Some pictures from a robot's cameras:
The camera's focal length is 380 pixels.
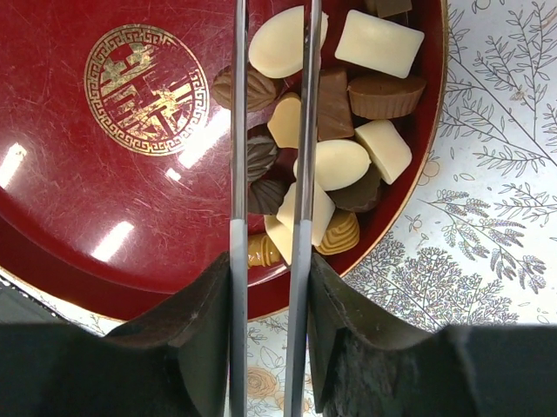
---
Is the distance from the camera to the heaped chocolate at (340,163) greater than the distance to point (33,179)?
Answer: no
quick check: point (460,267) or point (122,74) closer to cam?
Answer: point (122,74)
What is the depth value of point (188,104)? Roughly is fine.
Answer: 21 cm
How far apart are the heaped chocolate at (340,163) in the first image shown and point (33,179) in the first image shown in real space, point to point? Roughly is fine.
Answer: 19 cm
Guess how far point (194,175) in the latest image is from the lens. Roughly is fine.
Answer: 23 cm
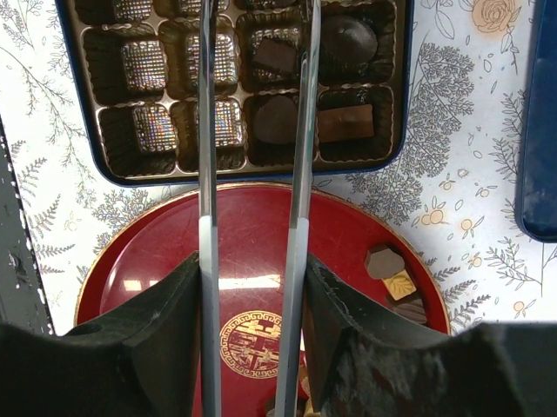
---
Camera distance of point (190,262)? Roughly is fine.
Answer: 13 cm
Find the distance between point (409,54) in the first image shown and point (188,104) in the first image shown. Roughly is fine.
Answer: 12 cm
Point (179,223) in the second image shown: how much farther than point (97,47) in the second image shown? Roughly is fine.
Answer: 8 cm
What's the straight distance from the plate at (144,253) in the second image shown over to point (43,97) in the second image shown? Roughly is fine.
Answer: 14 cm
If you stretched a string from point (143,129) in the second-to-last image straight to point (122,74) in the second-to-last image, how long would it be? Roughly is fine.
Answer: 3 cm
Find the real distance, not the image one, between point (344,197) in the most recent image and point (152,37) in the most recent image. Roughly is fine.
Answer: 17 cm
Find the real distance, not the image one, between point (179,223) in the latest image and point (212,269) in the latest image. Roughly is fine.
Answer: 18 cm
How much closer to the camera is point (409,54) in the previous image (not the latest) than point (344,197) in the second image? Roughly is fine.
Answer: 11 cm
